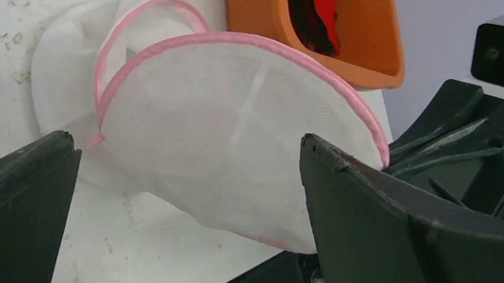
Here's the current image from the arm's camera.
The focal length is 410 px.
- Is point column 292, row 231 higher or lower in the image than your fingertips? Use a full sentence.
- Point column 292, row 231 is lower in the image.
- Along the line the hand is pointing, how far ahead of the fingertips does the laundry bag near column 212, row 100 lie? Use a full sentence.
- Along the tool axis, the laundry bag near column 212, row 100 sits beyond the tool tip by 0.049 m.
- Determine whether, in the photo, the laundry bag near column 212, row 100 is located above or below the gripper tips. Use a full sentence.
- In the photo, the laundry bag near column 212, row 100 is above the gripper tips.
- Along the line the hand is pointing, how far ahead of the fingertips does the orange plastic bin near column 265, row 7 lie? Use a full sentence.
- Along the tool axis, the orange plastic bin near column 265, row 7 sits beyond the tool tip by 0.261 m.
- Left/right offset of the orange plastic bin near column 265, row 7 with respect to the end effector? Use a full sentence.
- The horizontal offset in the image from the tool tip to the orange plastic bin near column 265, row 7 is 0.070 m right.
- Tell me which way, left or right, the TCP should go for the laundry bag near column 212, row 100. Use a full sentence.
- To center on the laundry bag near column 212, row 100, the arm must translate right.
